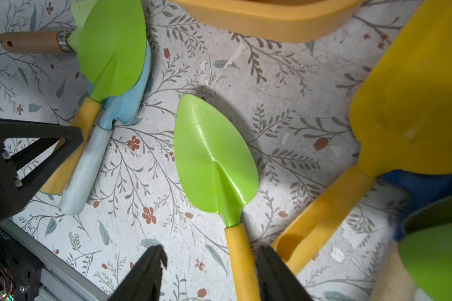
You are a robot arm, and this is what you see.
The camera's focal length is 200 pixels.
On the horizontal interval spanning the centers of the green shovel at [213, 159] and the big yellow scoop at [433, 93], which end, left or right, is the big yellow scoop at [433, 93] at?
Answer:
right
To push the big yellow scoop at [433, 93] toward the green shovel at [213, 159], which side of the big yellow scoop at [433, 93] does my hand go on, right or left, from the camera's view?
Answer:
right
